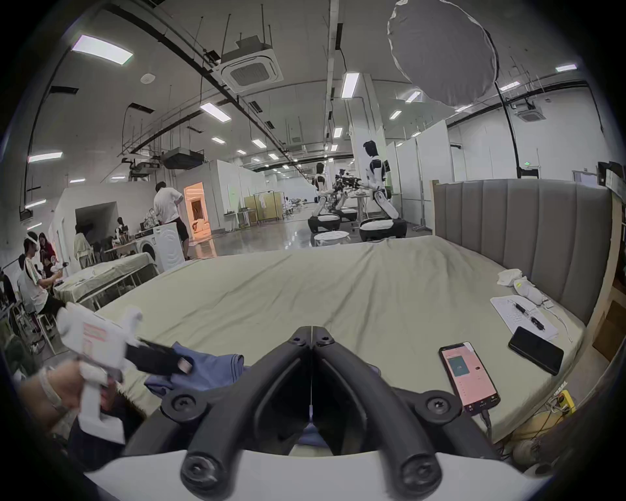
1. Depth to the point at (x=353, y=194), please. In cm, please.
430.1cm
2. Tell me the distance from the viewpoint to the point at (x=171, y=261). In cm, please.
240.0cm
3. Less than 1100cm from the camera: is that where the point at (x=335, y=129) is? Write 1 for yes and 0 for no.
1
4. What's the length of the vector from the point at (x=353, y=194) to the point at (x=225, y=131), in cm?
703.5cm
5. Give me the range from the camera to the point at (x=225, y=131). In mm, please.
6821mm
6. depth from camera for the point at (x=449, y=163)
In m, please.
1.946m
